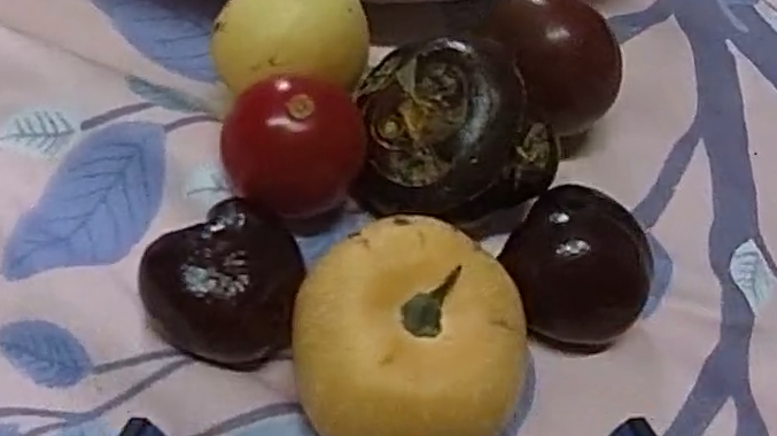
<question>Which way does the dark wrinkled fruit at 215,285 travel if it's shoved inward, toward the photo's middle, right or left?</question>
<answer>Right</answer>
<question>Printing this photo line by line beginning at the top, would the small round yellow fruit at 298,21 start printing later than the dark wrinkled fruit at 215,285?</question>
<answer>No</answer>
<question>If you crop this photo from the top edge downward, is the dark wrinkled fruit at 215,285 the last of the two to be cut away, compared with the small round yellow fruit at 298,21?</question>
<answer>Yes</answer>
